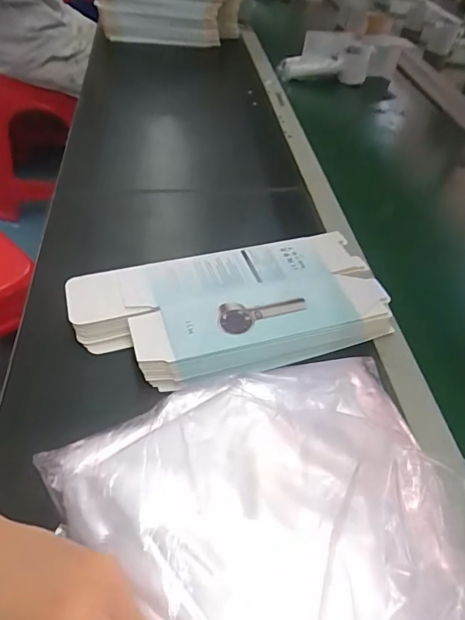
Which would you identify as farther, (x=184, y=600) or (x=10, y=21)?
(x=10, y=21)

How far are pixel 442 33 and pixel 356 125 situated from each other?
44.5 cm

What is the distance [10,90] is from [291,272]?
124.2 cm

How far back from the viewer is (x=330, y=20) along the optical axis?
1.231m

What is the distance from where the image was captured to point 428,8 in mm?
1270

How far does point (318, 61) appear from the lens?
0.793 metres

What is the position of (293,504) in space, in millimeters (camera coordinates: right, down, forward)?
(37, 118, 271)

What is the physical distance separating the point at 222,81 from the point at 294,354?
66.2 centimetres

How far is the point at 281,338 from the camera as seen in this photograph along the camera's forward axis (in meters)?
0.369

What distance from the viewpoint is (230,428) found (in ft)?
0.968

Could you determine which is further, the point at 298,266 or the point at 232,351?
the point at 298,266

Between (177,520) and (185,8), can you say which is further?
(185,8)

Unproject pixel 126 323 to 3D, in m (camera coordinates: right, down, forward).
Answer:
(-0.088, 0.011, 0.373)

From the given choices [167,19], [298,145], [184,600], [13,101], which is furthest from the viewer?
[13,101]

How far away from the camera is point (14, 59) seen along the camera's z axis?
45.26 inches

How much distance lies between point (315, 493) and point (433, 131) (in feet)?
3.566

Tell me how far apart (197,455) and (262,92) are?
61.3 centimetres

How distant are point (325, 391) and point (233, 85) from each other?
66.7cm

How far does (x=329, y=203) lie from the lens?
0.688m

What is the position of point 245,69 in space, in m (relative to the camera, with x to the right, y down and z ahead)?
(0.021, -0.409, 0.764)

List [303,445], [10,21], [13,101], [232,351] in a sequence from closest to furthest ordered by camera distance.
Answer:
[303,445], [232,351], [10,21], [13,101]

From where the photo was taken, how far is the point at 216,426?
0.297m

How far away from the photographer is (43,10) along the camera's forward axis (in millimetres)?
1034
